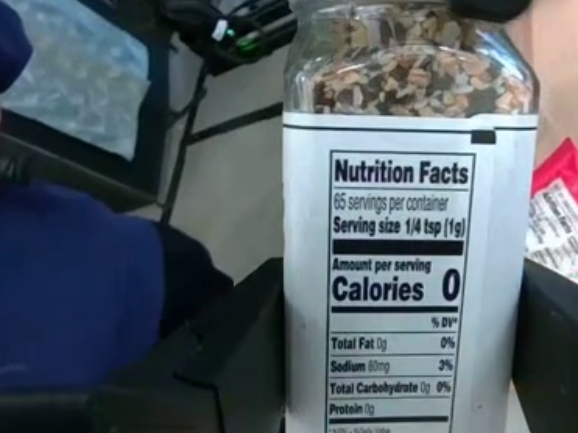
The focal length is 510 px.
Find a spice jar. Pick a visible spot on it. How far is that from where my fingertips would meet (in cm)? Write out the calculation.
Where the fingertips would meet: at (404, 285), depth: about 10.9 cm
Spice jar: at (408, 217), depth: about 8.1 cm
Ahead = object depth - fingertip depth = 8.1 - 10.9 = -2.8 cm
Right of the fingertips: about -0.2 cm
Down from the fingertips: about -1.6 cm
Total distance = sqrt(ahead^2 + right^2 + down^2) = sqrt((-2.8)^2 + (-0.2)^2 + (-1.6)^2) = 3.2 cm
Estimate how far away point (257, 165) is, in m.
2.011
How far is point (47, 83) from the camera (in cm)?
204.4
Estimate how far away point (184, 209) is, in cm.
220.7
